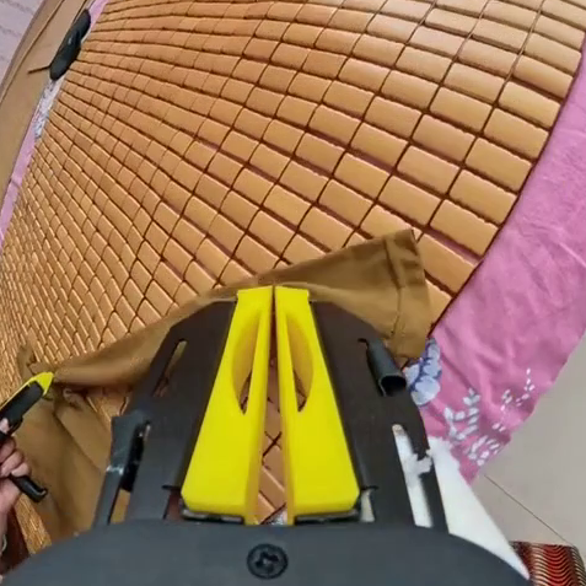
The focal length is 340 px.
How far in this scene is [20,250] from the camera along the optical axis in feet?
1.930

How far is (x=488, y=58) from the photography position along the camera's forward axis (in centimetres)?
18.8

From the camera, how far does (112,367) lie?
350mm

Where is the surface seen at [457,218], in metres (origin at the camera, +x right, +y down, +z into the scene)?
(0.106, -0.048, 0.204)

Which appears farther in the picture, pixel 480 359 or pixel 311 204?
pixel 311 204

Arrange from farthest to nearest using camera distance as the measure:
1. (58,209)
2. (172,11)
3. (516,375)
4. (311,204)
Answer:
1. (58,209)
2. (172,11)
3. (311,204)
4. (516,375)

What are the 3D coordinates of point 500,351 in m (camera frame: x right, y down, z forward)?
(0.131, 0.037, 0.193)

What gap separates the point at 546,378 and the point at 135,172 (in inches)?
17.80

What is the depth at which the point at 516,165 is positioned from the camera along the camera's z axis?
0.603 feet

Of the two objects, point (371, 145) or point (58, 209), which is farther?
point (58, 209)

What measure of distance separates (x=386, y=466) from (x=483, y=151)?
0.210 m

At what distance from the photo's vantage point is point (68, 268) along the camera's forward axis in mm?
452

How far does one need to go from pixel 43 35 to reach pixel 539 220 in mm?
1374

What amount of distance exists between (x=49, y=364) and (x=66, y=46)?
693 mm

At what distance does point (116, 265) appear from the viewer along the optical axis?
0.383 m

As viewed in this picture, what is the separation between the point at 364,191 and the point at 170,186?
0.695ft

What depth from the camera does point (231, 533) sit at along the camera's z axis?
1.83 inches

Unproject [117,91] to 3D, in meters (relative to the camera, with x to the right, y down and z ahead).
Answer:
(-0.263, -0.307, 0.426)

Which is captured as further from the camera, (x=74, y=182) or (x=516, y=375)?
(x=74, y=182)

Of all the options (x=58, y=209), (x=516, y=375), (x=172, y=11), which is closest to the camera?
(x=516, y=375)

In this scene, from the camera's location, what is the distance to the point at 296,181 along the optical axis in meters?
0.265

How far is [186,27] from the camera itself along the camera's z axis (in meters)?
0.356

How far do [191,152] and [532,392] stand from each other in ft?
1.182
